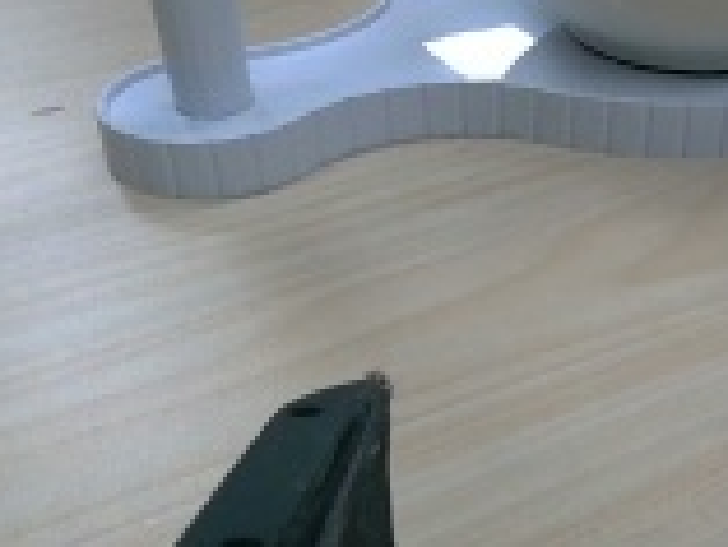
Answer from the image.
Which is further into the scene, point (95, 243) or point (373, 521)?
Answer:
Point (95, 243) sits farther back.
What's the spatial distance between point (81, 95) and point (693, 192) (cm)?
Answer:
Around 18.0 cm, point to point.
Range to point (568, 289) (cm)?
Answer:
Looks like 21.7 cm.
how far past point (364, 266) is point (81, 95), depth-wise
Use cm.
Answer:
8.9 cm behind.
So how far away from us is point (693, 192) in this picture (cm)?
Answer:
Roughly 24.9 cm.
is point (340, 30) further away than 59 cm from cam
Answer:
no
What distance separates point (568, 289) from point (340, 30) (cm)?
Answer:
Around 13.1 cm, point to point.
